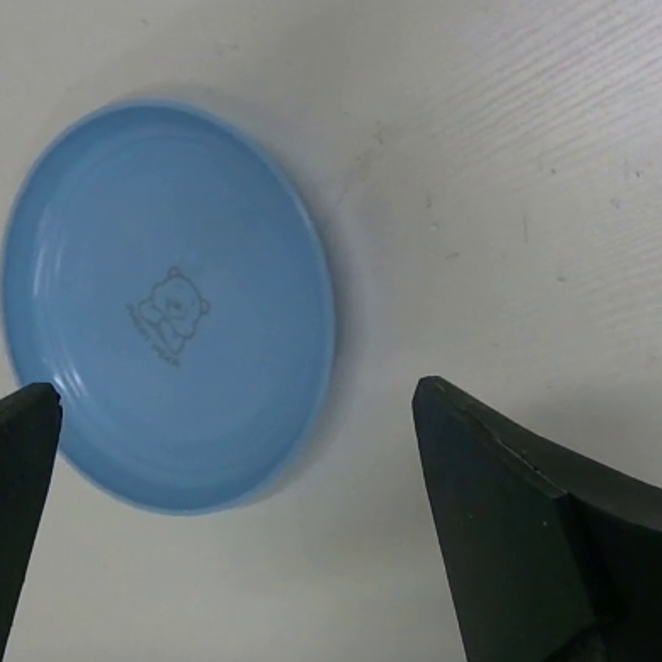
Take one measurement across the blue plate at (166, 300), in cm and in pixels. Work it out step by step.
True span ~ 19.3 cm
Opposite edges: (66, 130), (271, 477)
Apparent span = sqrt((271 - 66)**2 + (477 - 130)**2) = 403 px
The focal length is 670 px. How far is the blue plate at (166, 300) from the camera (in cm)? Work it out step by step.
Depth = focal length * true span / apparent span = 670 * 19.3 / 403 = 32.1 cm
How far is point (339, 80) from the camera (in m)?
0.28
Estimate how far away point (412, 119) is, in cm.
27.1
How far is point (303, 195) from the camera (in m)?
0.30
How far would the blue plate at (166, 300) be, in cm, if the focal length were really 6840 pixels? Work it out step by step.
Depth = focal length * true span / apparent span = 6840 * 19.3 / 403 = 327.6 cm
